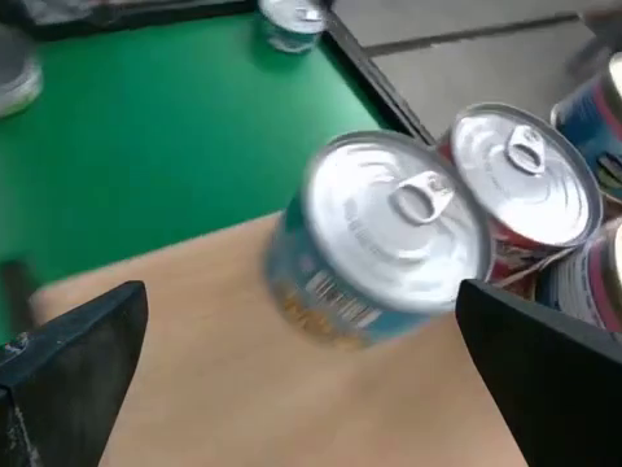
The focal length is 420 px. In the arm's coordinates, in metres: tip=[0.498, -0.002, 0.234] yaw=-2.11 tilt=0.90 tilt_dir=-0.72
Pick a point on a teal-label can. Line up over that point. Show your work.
Teal-label can: at (377, 243)
Spot straight below the gripper: (248, 378)
Gap right in the picture ≈ 0.038 m
Gap up in the picture ≈ 0.040 m
Picture right, in the arm's axes = (cos(yaw), sin(yaw)) = (cos(-2.11), sin(-2.11)) = (-0.513, -0.858)
Picture up, in the arm's axes = (-sin(yaw), cos(yaw)) = (0.858, -0.513)
Move = gap right × picture right + gap up × picture up = 0.038 × (-0.513, -0.858) + 0.040 × (0.858, -0.513) = (0.015, -0.053) m
New position = tip + move = (0.498, -0.002) + (0.015, -0.053) = (0.513, -0.055) m
Length of the move = √(0.015² + (-0.053)²) = 0.055 m
Lined up before moving (within 0.02 m)? 0.055 ≥ 0.02, so no
